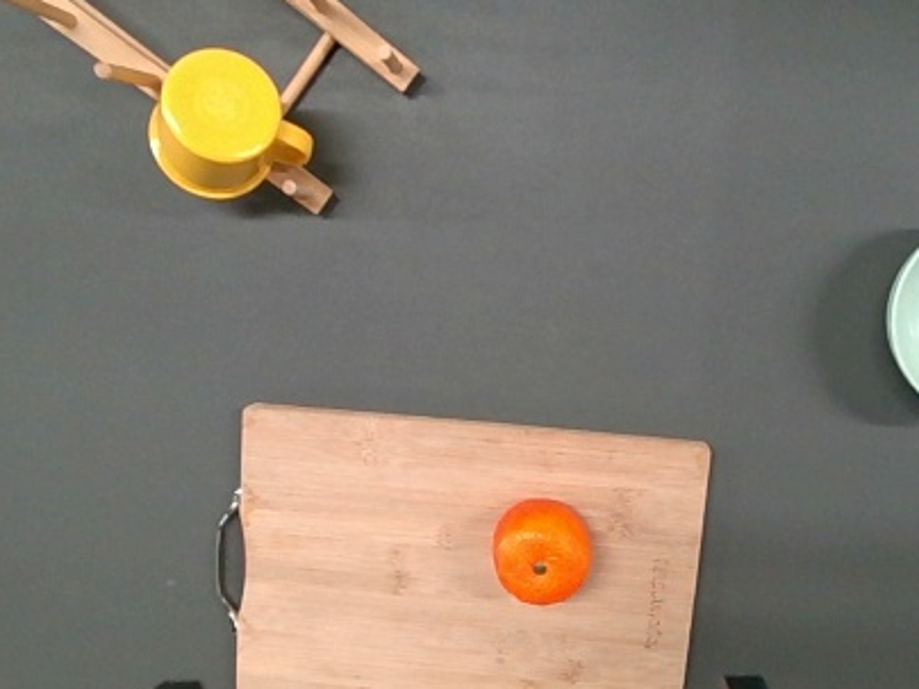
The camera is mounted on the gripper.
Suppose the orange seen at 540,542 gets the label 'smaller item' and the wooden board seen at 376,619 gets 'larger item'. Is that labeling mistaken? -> No.
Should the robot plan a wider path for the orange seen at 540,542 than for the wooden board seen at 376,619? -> No.
